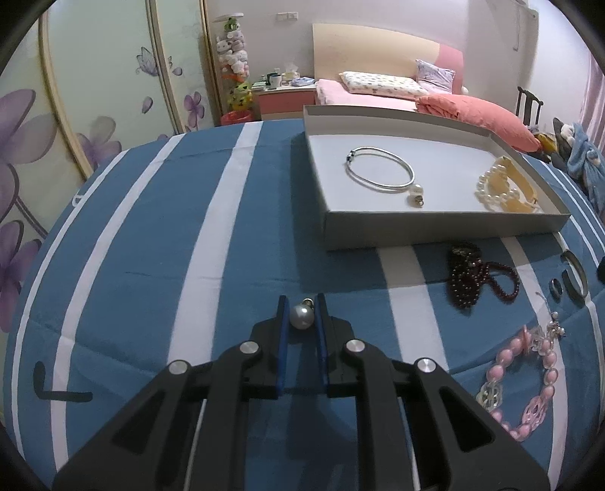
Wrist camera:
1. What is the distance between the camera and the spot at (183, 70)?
1043 mm.
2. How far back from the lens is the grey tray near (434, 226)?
136 mm.
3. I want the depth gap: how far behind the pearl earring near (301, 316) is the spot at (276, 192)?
80 mm.
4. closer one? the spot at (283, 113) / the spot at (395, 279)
The spot at (395, 279).
